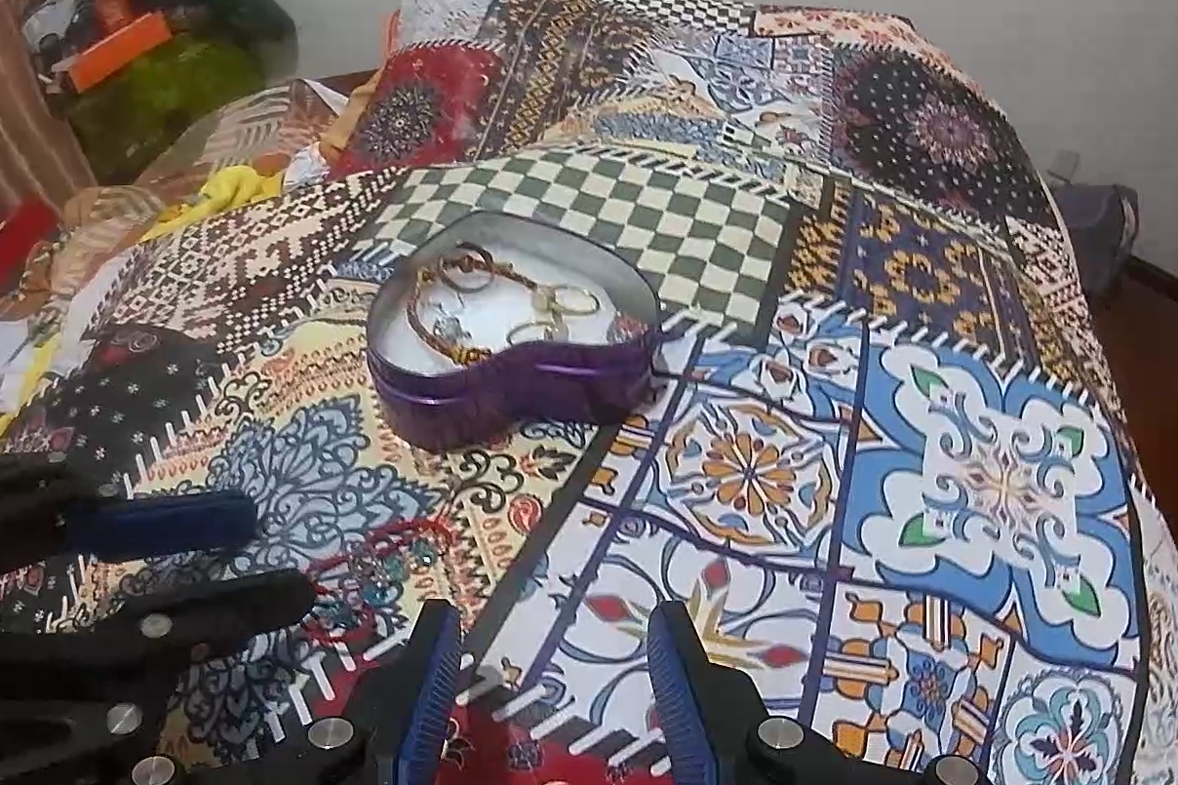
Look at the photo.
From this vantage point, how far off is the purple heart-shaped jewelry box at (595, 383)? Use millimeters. 197 mm
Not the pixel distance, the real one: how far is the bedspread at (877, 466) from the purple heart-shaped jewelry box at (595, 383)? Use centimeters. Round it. 10 cm
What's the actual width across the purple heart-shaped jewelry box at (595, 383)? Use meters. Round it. 0.10 m
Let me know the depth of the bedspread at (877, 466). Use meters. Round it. 0.19 m
